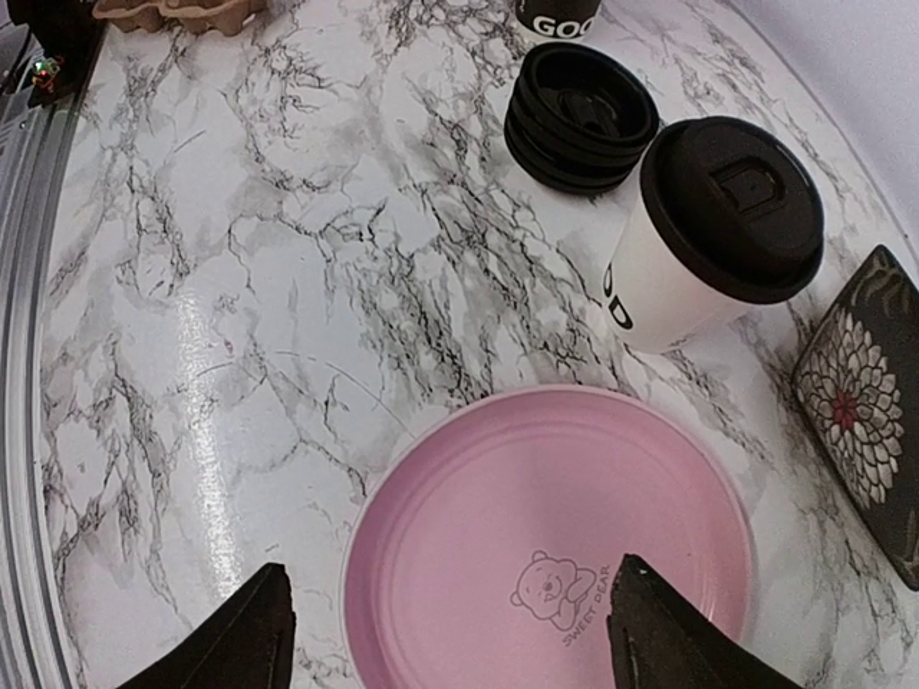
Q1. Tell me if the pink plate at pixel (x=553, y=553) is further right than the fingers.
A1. yes

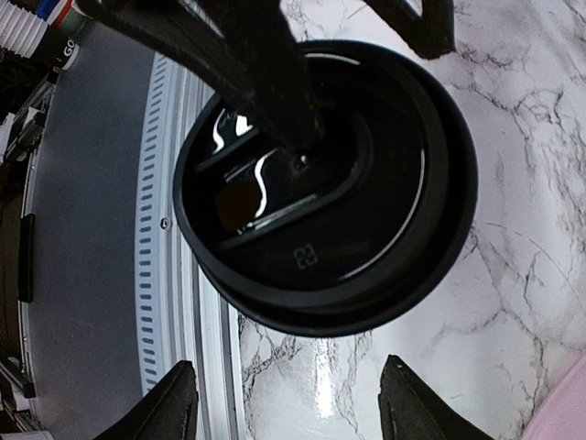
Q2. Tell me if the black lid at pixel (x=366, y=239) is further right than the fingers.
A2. yes

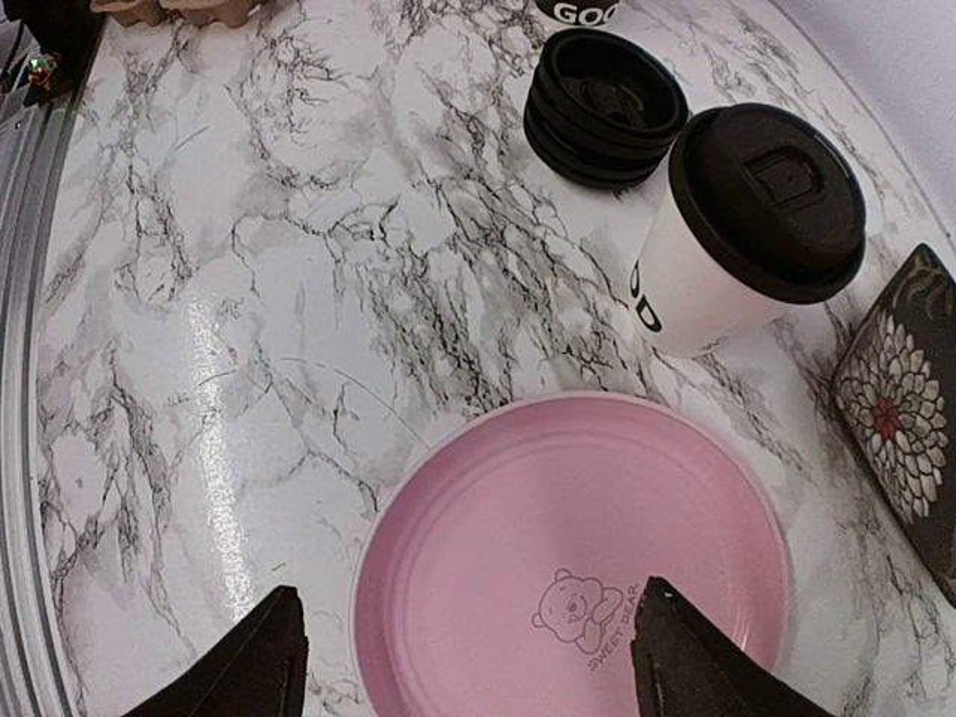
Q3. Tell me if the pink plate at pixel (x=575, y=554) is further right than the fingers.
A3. yes

